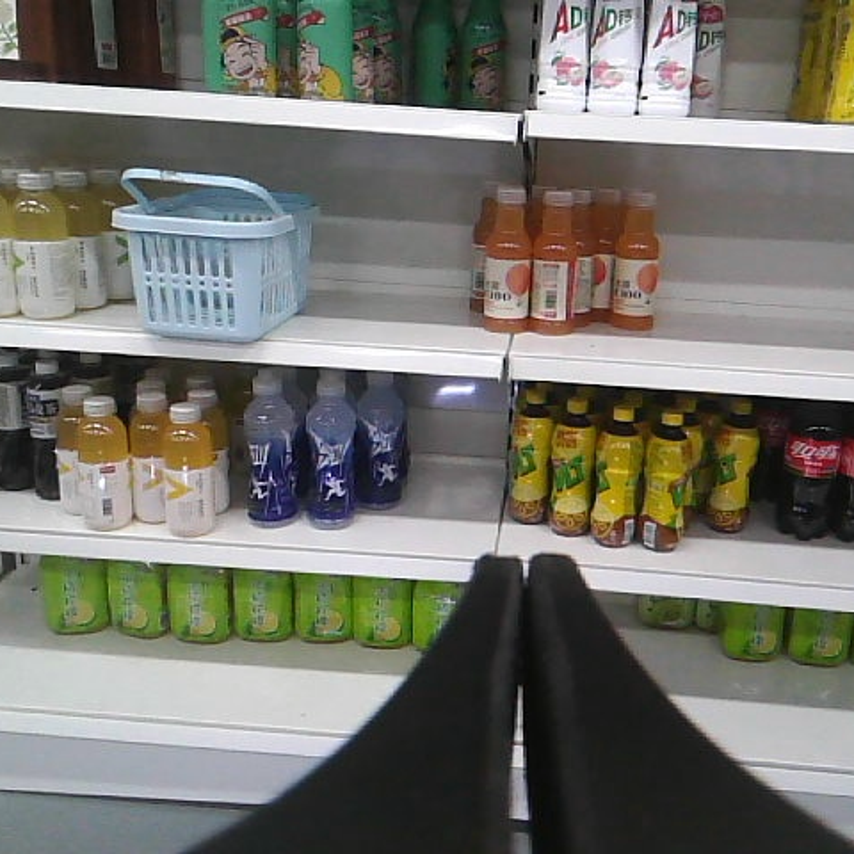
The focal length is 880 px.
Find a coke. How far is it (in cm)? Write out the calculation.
Position in the image: (810, 463)
Edges: (784, 466), (835, 474)
Size in pixels = sqrt((835 - 784)**2 + (474 - 466)**2) = 52 px
Actual size ~ 7.2 cm
Distance = focal length * actual size / size in pixels = 880 * 7.2 / 52 = 121.8 cm
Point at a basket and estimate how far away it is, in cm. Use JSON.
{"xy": [217, 249], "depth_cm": 105.4}
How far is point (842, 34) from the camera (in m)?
1.097
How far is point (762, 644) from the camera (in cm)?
141.8
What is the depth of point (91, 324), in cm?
115.8
